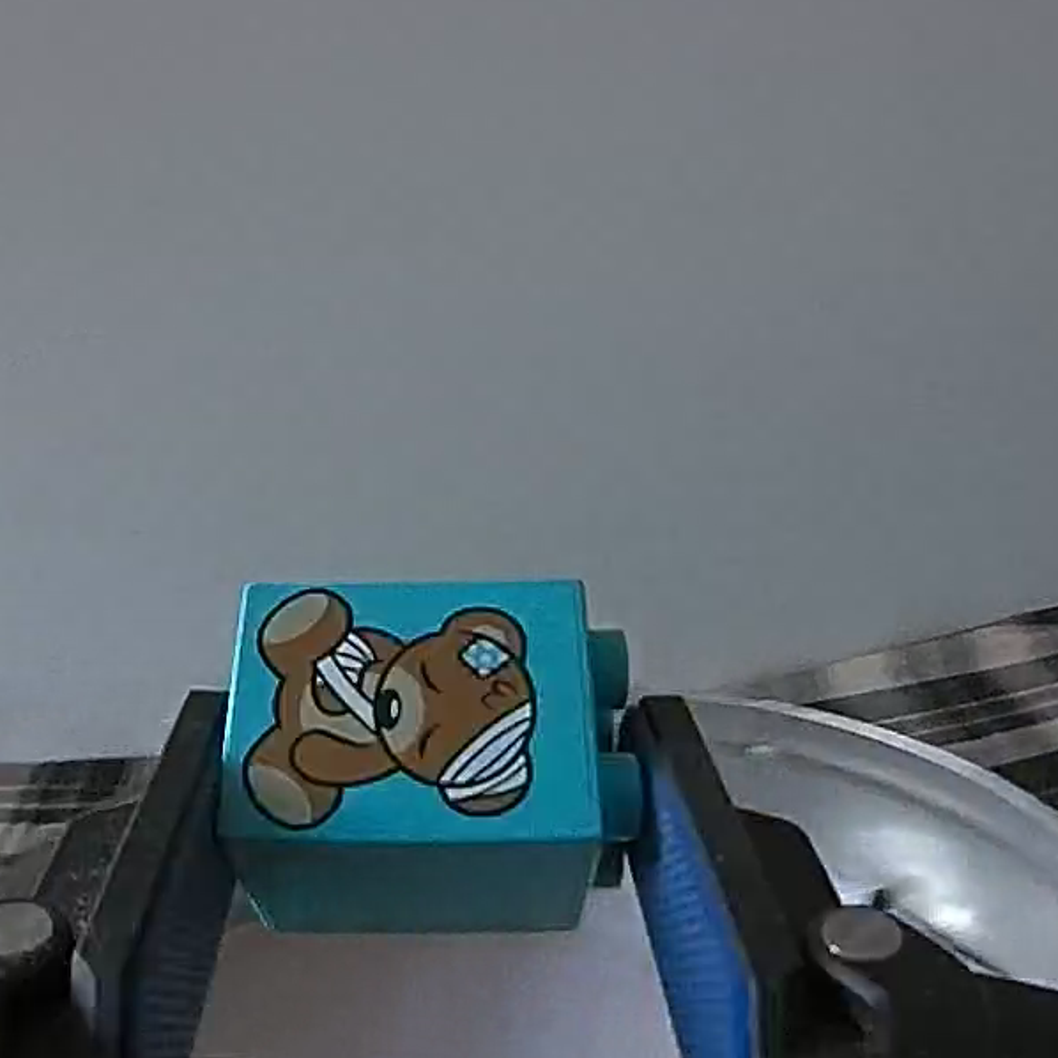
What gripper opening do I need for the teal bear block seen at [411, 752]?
That'd be about 1.5 inches.

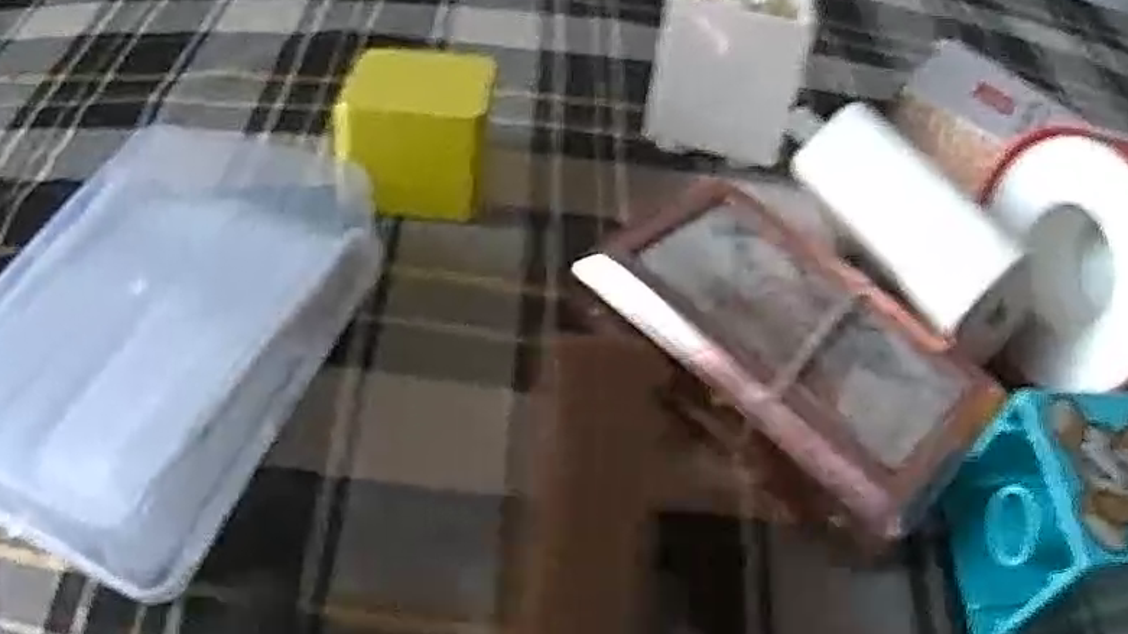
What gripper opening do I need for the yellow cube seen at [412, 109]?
That'd be about 1.2 inches.

